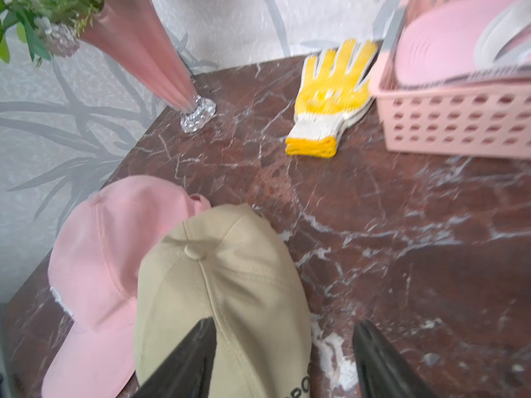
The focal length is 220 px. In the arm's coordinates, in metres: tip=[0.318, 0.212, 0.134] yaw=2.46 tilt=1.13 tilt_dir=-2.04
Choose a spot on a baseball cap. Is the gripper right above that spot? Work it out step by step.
Baseball cap: at (217, 270)
Where the gripper would land: (345, 350)
Gap right in the image ≈ -0.069 m
Gap up in the image ≈ 0.044 m
Image right, in the arm's axes = (cos(yaw), sin(yaw)) = (cos(2.46), sin(2.46)) = (-0.777, 0.630)
Image up, in the arm's axes = (-sin(yaw), cos(yaw)) = (-0.630, -0.777)
Move = gap right × image right + gap up × image up = -0.069 × (-0.777, 0.630) + 0.044 × (-0.630, -0.777) = (0.026, -0.078) m
Goal = tip + move = (0.318, 0.212) + (0.026, -0.078) = (0.344, 0.134) m
Distance to move = √(0.026² + (-0.078)²) = 0.082 m
Lined up (within 0.02 m)? 0.082 ≥ 0.02, so no
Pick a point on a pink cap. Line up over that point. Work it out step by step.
Pink cap: at (115, 226)
Where the gripper would land: (345, 350)
Gap right in the image ≈ -0.215 m
Gap up in the image ≈ 0.108 m
Image right, in the arm's axes = (cos(yaw), sin(yaw)) = (cos(2.46), sin(2.46)) = (-0.777, 0.630)
Image up, in the arm's axes = (-sin(yaw), cos(yaw)) = (-0.630, -0.777)
Move = gap right × image right + gap up × image up = -0.215 × (-0.777, 0.630) + 0.108 × (-0.630, -0.777) = (0.099, -0.219) m
Goal = tip + move = (0.318, 0.212) + (0.099, -0.219) = (0.417, -0.007) m
Distance to move = √(0.099² + (-0.219)²) = 0.240 m
Lined up to begin with (within 0.02 m)? 0.240 ≥ 0.02, so no
